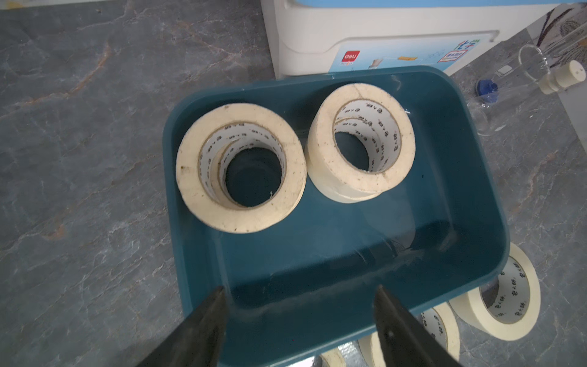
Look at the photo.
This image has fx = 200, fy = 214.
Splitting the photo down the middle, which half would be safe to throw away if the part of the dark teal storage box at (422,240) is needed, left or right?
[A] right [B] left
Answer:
[B] left
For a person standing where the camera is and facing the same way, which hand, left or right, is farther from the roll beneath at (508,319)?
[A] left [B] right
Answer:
[A] left
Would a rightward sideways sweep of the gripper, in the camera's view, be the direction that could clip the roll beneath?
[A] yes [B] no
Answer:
[A] yes
